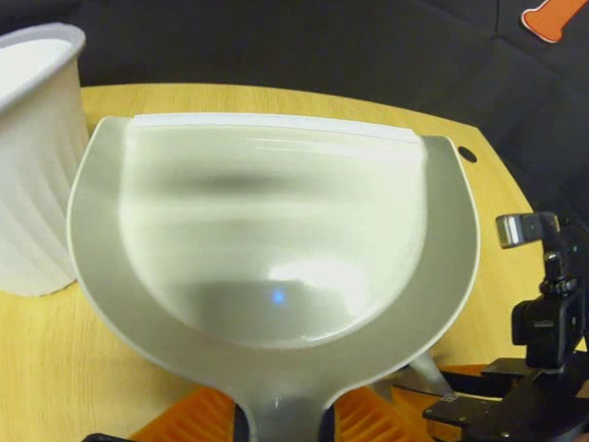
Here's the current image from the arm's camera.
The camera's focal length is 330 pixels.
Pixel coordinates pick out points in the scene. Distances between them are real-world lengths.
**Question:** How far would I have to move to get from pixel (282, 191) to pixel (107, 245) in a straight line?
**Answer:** ~9.4 cm

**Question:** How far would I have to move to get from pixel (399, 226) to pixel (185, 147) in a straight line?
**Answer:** ~12.3 cm

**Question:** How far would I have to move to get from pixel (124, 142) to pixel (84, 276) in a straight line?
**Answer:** ~8.3 cm

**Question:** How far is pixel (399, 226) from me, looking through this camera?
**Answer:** ~17.1 cm

